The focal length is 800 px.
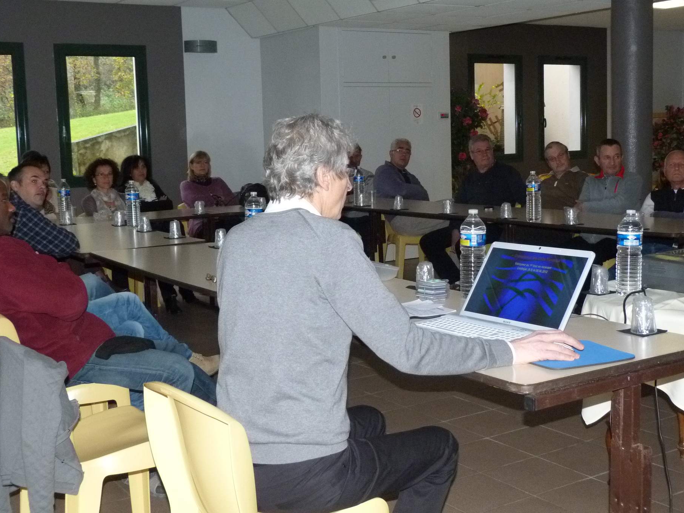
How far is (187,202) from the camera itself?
7.12 m

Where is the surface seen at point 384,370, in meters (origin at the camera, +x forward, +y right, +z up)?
(4.58, 0.24, -0.65)

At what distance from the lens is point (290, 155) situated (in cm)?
180

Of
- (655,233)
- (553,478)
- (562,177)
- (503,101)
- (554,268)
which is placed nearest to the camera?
(554,268)

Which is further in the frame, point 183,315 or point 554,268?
point 183,315

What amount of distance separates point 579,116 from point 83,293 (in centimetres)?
1031

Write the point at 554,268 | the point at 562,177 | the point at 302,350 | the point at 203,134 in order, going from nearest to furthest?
the point at 302,350 < the point at 554,268 < the point at 562,177 < the point at 203,134

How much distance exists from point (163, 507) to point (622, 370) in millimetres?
1711

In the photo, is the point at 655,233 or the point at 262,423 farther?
the point at 655,233

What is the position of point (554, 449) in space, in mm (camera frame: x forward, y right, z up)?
(3244, 861, -779)

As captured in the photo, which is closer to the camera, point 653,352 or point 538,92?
point 653,352

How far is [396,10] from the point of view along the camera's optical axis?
7399mm

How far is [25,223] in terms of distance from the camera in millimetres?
4376

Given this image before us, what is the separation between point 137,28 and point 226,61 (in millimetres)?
1011

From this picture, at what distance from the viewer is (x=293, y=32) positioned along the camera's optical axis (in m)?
8.44

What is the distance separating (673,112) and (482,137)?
6.30 m

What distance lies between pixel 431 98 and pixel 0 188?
265 inches

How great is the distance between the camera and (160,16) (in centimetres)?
844

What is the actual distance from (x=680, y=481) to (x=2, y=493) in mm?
2221

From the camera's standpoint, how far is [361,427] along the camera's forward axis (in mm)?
2142

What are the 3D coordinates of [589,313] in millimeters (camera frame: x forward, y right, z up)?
(2734, 846, -194)

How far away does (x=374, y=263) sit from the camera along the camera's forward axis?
3027 mm

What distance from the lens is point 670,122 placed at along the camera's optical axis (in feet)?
37.7
